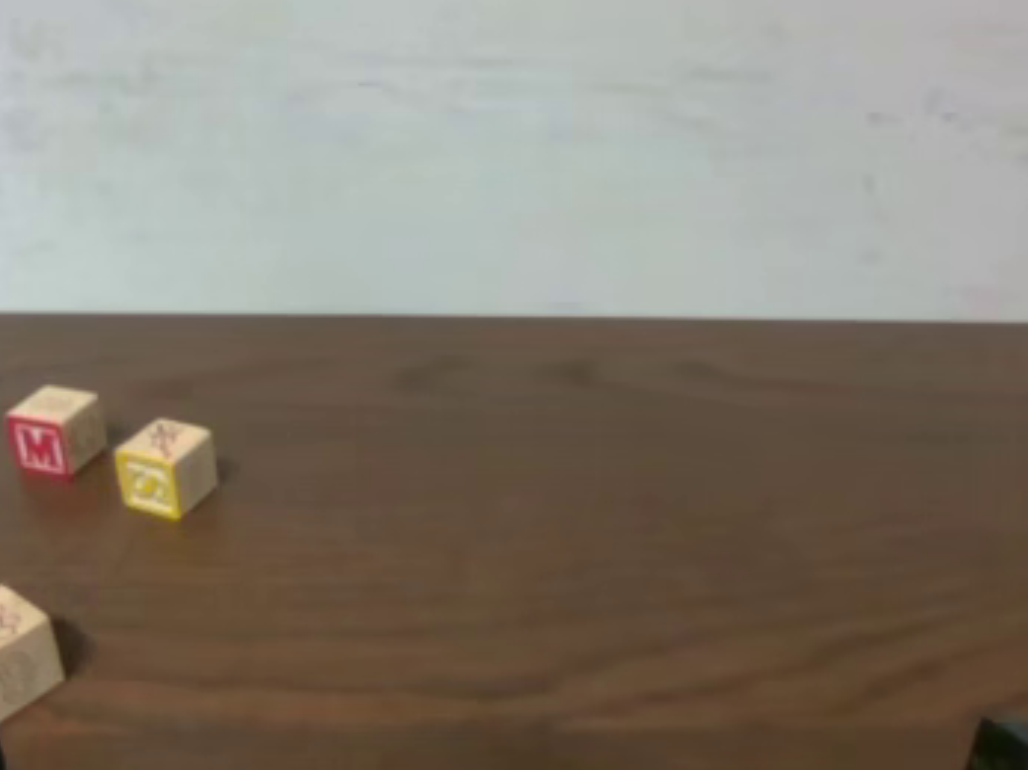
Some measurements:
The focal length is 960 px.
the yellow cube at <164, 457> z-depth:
41 cm.
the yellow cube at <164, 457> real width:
4 cm.
